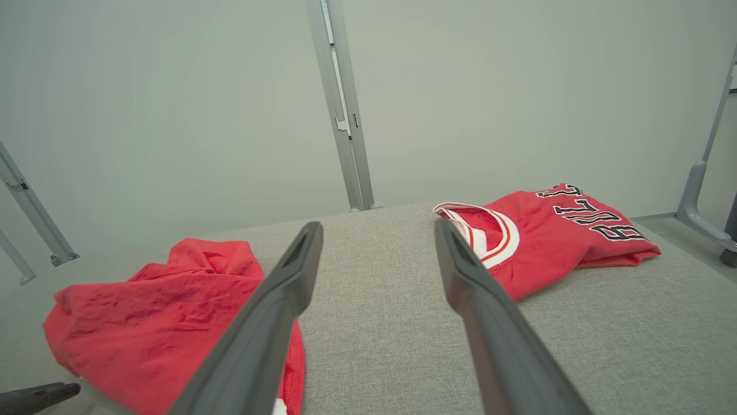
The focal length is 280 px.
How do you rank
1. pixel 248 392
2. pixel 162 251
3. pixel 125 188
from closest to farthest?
pixel 248 392
pixel 162 251
pixel 125 188

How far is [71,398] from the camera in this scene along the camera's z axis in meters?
0.247

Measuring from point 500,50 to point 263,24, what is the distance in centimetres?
56.0

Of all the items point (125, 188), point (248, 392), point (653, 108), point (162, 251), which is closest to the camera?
point (248, 392)

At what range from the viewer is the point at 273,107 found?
28.34 inches

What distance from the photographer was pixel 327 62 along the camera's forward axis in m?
0.678

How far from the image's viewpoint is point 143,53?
2.181 ft

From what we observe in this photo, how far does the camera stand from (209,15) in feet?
2.078

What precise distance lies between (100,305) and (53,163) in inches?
35.44

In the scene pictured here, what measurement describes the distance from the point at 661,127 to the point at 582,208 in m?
0.678

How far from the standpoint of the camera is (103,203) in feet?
2.741

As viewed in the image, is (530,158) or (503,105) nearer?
(503,105)

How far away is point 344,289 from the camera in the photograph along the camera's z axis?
0.321 metres

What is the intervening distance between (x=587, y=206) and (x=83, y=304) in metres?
0.553

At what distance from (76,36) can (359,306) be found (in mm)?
945

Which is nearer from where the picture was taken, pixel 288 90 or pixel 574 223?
pixel 574 223

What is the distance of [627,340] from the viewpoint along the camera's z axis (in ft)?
0.722

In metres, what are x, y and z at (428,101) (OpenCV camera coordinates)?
(0.158, -0.270, 0.715)

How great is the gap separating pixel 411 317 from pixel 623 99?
84.8 cm

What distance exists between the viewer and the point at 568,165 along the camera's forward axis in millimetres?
777

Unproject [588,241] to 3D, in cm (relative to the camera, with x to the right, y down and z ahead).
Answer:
(22.9, 3.5, 28.4)

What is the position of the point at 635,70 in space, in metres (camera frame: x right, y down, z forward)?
(0.677, -0.345, 0.667)

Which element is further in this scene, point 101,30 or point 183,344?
point 101,30
